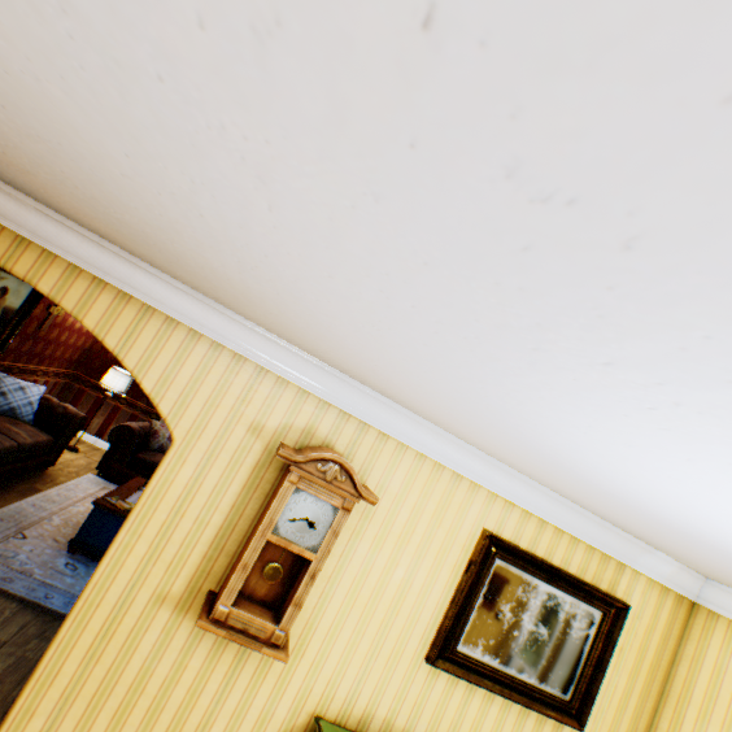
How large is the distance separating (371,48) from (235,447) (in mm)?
2660

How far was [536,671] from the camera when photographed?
10.0ft

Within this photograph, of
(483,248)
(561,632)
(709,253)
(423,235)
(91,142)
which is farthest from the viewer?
(561,632)

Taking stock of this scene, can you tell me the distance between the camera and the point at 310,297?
1401 millimetres

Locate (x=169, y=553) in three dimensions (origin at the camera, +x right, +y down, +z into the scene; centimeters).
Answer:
(-123, 118, 265)

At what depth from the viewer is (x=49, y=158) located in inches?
57.0

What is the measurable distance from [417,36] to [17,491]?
774 centimetres

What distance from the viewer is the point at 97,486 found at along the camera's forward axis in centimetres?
739

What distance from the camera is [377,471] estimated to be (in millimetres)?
2948

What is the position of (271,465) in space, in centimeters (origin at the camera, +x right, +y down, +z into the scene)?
(-63, 67, 281)

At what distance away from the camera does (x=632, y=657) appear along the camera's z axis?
3.24 meters

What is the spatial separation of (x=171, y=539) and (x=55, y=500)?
488 cm

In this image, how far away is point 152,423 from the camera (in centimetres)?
883

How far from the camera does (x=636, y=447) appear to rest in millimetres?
1114

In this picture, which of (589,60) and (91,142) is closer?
(589,60)

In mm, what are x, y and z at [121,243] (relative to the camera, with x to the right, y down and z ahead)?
(-1380, -692, 2410)

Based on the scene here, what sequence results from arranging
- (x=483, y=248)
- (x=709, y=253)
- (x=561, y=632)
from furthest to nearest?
(x=561, y=632) > (x=483, y=248) > (x=709, y=253)

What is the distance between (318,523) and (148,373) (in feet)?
4.73

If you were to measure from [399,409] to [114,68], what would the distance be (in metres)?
2.42

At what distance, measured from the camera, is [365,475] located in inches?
115

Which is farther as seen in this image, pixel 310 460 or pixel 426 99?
pixel 310 460

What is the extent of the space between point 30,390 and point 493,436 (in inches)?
295

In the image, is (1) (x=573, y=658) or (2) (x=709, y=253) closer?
(2) (x=709, y=253)
